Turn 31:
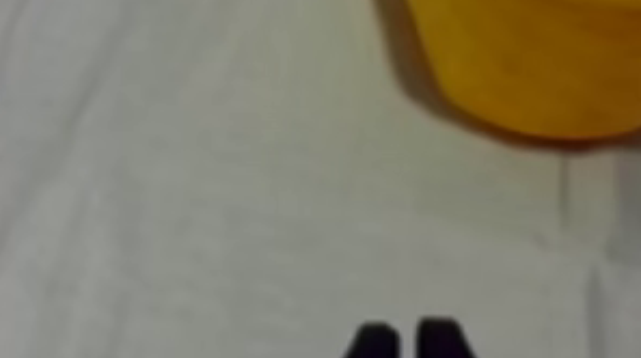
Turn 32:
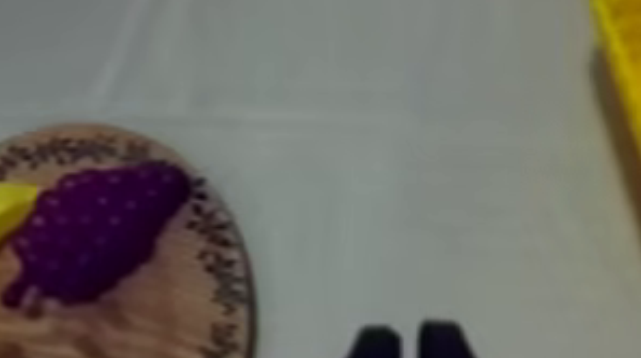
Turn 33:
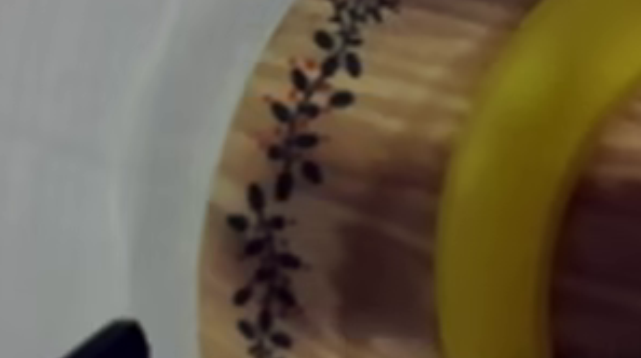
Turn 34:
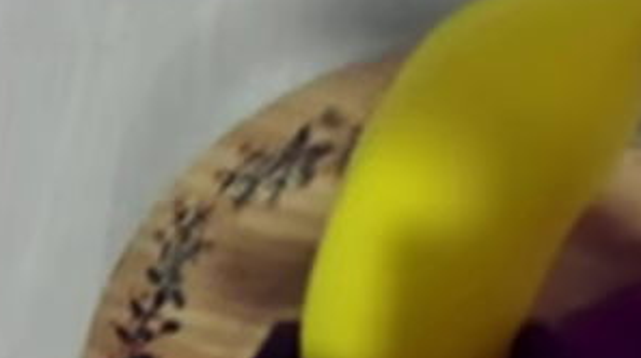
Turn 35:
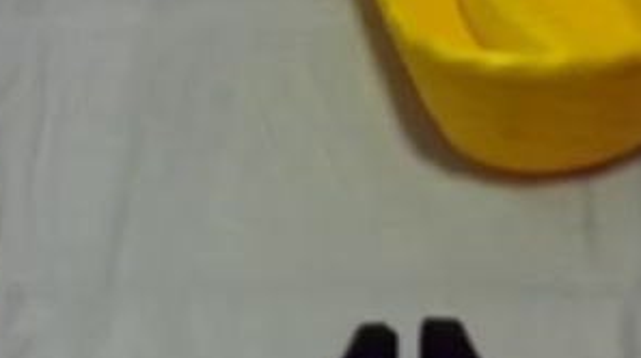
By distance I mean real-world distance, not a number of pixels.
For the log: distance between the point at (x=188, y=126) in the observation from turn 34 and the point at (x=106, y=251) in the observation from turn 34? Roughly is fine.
About 57 mm.
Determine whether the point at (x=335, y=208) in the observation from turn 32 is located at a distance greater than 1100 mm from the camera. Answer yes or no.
no
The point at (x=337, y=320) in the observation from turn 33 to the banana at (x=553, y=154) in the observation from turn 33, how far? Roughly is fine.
Roughly 88 mm in a straight line.
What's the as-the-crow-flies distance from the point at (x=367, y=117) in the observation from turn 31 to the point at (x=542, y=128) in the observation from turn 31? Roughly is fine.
I get 81 mm.
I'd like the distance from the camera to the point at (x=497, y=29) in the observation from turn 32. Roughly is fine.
Looks like 528 mm.
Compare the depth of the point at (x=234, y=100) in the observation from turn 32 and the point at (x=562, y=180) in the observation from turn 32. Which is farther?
I think the point at (x=234, y=100) in the observation from turn 32.
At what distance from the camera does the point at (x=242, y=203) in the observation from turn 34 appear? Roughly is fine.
Roughly 272 mm from the viewpoint.
